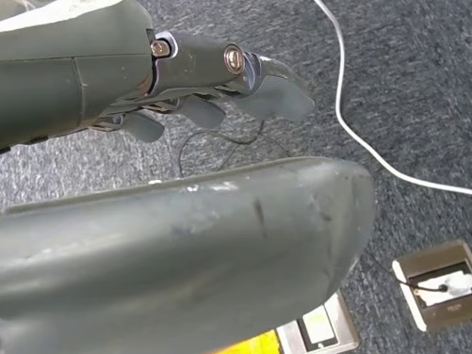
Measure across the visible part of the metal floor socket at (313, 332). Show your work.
Real size ~ 12.0 cm
Endpoints: (281, 346), (351, 318)
Size in pixels = sqrt((351 - 281)**2 + (346 - 318)**2) = 75 px
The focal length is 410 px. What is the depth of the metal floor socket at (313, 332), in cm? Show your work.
Distance = focal length * real size / size in pixels = 410 * 12.0 / 75 = 65.6 cm
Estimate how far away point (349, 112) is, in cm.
75.1
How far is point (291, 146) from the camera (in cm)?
76.0
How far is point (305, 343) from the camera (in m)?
0.658
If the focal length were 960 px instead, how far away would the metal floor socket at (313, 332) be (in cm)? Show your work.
Distance = focal length * real size / size in pixels = 960 * 12.0 / 75 = 153.6 cm
